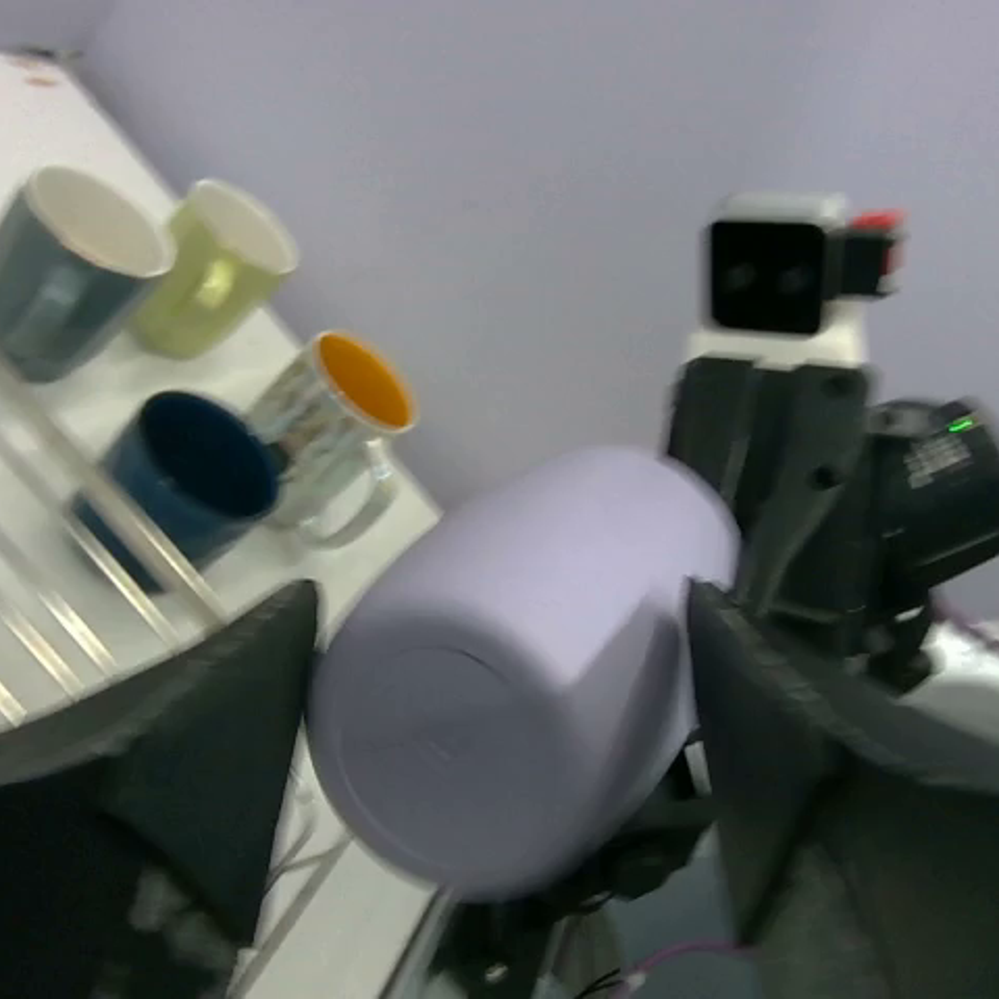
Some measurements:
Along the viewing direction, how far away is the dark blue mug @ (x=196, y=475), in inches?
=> About 19.5 inches from the camera.
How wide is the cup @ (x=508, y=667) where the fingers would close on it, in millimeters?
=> About 63 millimeters.
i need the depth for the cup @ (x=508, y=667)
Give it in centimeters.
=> Somewhere near 12.8 centimeters.
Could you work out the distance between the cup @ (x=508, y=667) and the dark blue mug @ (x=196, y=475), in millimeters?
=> My estimate is 425 millimeters.
